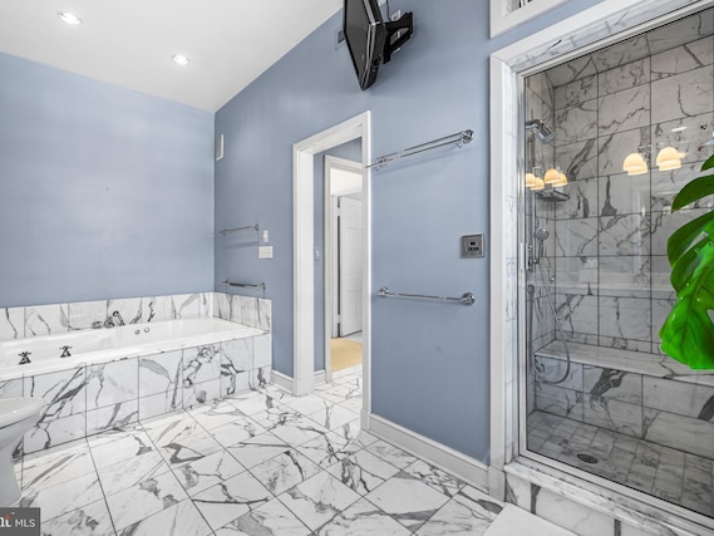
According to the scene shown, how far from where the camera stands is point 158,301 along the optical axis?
3367 millimetres

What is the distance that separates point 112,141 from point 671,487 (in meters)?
4.41

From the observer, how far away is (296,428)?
218cm

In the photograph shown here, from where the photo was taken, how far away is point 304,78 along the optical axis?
258cm

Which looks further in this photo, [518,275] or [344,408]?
[344,408]

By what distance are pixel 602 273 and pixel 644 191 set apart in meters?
0.53

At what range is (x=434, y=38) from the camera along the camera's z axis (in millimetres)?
1745

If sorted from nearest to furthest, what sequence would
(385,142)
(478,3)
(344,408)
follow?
(478,3)
(385,142)
(344,408)

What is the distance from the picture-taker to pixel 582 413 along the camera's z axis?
6.65ft

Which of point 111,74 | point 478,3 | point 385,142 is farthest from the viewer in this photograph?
point 111,74

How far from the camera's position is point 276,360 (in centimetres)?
294

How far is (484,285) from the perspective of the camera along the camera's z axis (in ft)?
5.18

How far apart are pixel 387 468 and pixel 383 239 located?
1226 millimetres

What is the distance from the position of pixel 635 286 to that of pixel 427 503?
1704 mm

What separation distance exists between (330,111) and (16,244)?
2.67 meters

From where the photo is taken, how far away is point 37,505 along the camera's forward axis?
1497mm

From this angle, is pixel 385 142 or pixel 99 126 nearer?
pixel 385 142

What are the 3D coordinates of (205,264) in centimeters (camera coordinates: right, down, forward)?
(-165, -4, 370)

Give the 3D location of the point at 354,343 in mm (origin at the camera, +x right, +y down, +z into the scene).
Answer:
(-35, 974, 4422)

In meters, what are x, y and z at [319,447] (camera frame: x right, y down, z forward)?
(-0.22, 1.03, 1.96)

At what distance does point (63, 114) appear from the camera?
2.86 m

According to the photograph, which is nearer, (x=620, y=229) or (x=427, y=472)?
(x=427, y=472)

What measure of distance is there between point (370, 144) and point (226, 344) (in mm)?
1871
